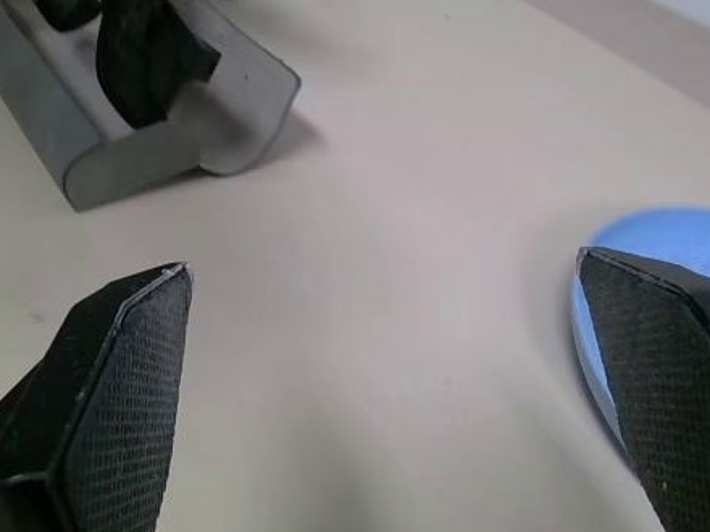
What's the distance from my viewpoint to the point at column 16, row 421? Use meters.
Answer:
0.061m
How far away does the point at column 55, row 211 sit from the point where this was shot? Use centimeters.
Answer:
23.3cm
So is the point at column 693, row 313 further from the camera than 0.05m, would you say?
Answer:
yes
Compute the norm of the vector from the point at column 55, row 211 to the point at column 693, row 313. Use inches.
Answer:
8.7in
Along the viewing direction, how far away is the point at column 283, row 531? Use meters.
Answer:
0.168m
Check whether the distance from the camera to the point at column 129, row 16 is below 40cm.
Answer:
yes
